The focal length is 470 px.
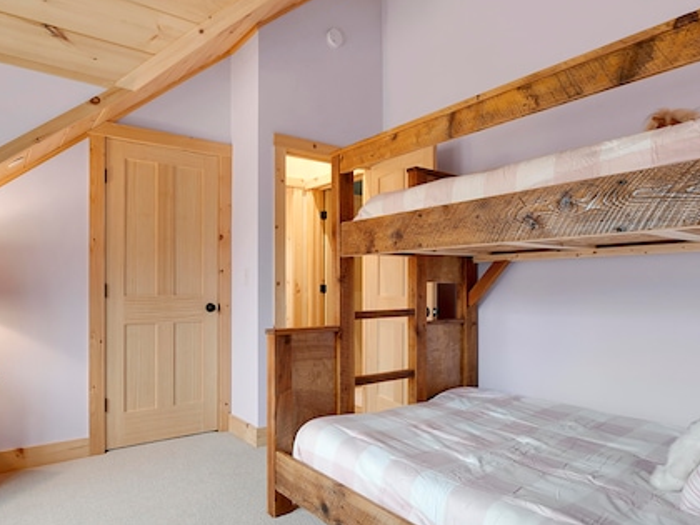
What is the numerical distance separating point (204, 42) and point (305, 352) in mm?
1501

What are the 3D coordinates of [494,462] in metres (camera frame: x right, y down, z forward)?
(0.50, 0.70, 1.59)

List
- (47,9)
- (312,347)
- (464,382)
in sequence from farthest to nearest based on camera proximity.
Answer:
(464,382), (312,347), (47,9)

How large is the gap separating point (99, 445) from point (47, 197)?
1.63 metres

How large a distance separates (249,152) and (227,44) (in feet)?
2.33

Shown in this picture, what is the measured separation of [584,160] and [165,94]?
9.94ft

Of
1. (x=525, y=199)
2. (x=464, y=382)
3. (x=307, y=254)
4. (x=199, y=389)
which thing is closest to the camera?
(x=525, y=199)

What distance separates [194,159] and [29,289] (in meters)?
1.41

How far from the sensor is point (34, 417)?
9.39 feet

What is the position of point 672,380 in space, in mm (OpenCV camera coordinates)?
(1517, 560, 2176)

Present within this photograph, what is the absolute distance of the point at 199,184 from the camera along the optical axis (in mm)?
3585

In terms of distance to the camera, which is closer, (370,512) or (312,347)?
(370,512)

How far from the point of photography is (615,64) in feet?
4.57

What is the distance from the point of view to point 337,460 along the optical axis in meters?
1.78

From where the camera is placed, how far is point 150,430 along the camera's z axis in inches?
129

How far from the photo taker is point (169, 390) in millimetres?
3364

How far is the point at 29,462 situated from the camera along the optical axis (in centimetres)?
281

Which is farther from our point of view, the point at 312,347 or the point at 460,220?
the point at 312,347

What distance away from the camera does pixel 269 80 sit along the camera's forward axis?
3.49 meters

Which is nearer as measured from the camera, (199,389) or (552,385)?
(552,385)

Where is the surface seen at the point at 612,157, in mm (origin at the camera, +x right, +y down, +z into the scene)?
(752, -298, 1362)

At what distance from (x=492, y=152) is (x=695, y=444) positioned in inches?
83.6

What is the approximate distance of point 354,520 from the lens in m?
1.62
